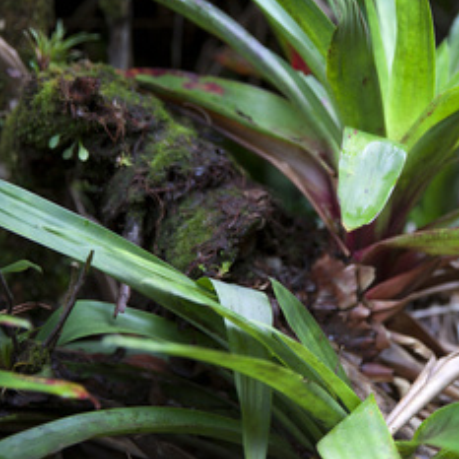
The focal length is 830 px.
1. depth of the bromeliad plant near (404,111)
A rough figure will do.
Roughly 28 in.
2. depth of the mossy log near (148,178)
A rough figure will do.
Roughly 27 in.
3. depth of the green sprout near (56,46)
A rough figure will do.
Roughly 30 in.
